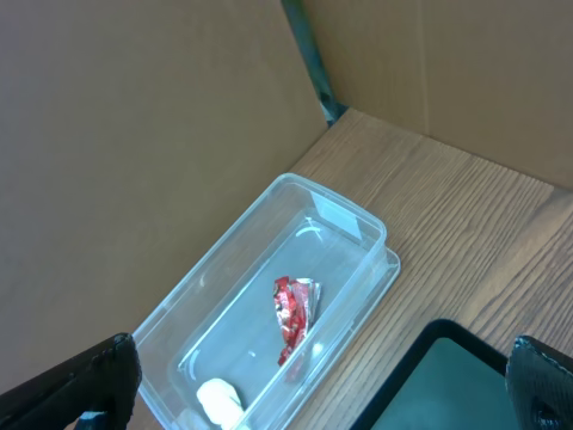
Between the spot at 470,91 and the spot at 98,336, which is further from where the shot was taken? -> Looks like the spot at 98,336.
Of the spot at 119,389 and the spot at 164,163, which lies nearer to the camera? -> The spot at 119,389, I think.
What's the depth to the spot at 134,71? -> About 0.455 meters.
